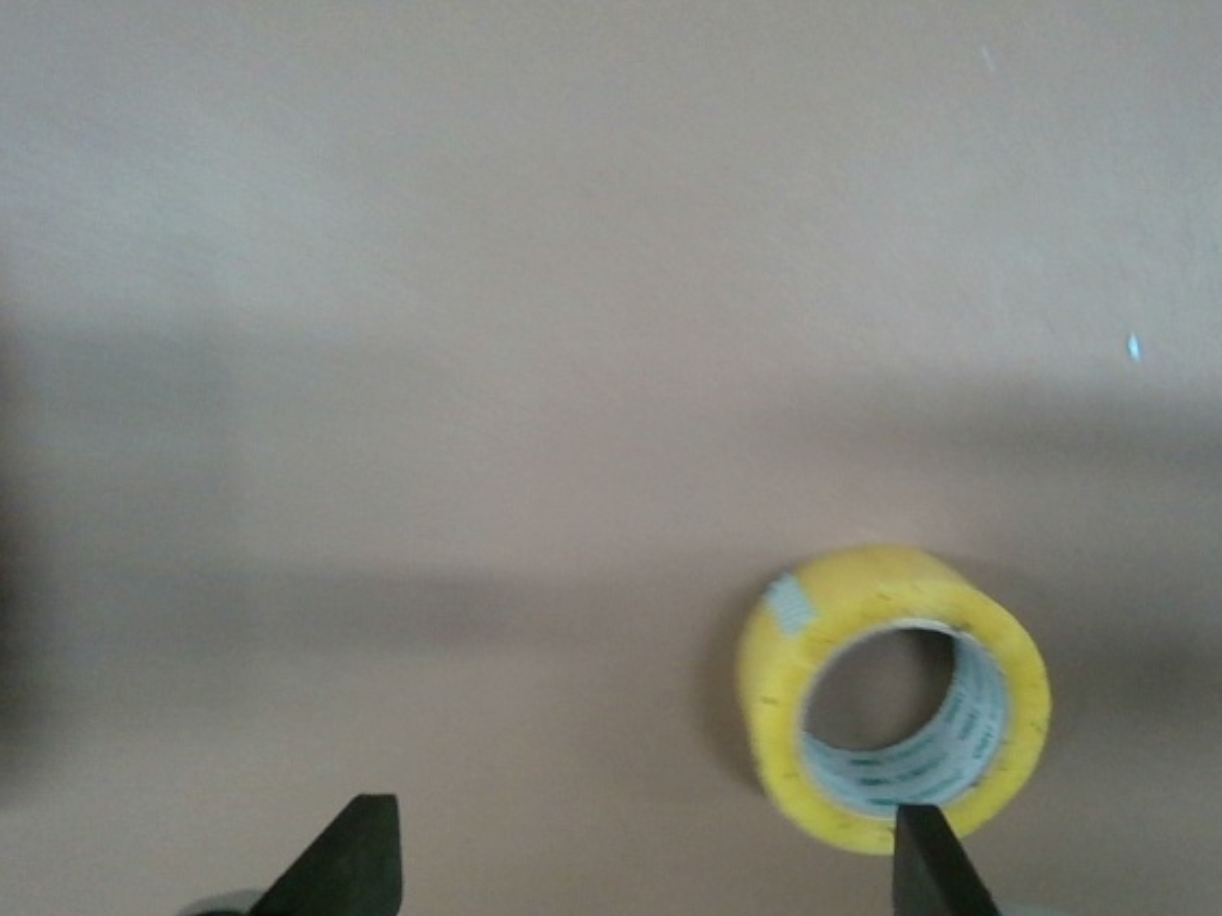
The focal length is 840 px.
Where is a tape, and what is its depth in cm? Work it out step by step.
Location: (971, 758)
Endpoints: (749, 728), (1041, 660)
Apparent size = sqrt((1041 - 749)^2 + (728 - 660)^2) = 300 px
True size ≈ 10.7 cm
Distance from the camera = focal length * true size / apparent size = 840 * 10.7 / 300 = 30.0 cm
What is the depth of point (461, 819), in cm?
35.0
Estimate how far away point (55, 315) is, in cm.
29.2
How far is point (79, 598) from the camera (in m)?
0.316
